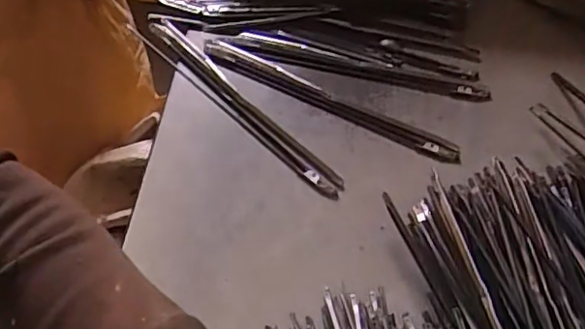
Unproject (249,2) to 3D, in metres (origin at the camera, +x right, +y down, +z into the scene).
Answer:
(-0.034, -0.126, 0.442)

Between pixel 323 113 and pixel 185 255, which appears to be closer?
pixel 185 255

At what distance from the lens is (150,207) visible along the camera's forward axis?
345 millimetres

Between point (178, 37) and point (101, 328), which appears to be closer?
point (101, 328)

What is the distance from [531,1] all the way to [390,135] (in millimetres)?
185

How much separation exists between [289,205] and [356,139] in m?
0.07

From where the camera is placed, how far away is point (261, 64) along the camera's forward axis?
0.41 m

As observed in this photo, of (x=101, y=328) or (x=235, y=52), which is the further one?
(x=235, y=52)

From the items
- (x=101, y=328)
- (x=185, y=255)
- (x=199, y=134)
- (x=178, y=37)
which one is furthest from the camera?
(x=178, y=37)

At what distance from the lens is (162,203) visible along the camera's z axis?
13.69 inches

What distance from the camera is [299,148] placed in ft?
1.21

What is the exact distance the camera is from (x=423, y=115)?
1.274 feet

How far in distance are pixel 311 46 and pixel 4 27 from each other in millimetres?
341

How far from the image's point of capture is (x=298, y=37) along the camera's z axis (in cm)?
41.7

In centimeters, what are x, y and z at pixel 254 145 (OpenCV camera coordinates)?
(-2.5, -1.2, 36.9)

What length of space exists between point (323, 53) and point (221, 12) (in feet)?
0.29

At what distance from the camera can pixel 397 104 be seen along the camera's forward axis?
39.3 centimetres

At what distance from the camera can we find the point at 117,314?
221mm

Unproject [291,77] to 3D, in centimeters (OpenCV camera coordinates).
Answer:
(-0.1, -6.1, 40.2)

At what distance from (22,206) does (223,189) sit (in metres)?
0.13

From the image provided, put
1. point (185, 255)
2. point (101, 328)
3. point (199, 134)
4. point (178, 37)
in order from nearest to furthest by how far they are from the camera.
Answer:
point (101, 328)
point (185, 255)
point (199, 134)
point (178, 37)

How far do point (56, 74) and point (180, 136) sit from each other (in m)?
0.34

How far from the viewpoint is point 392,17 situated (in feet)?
1.41
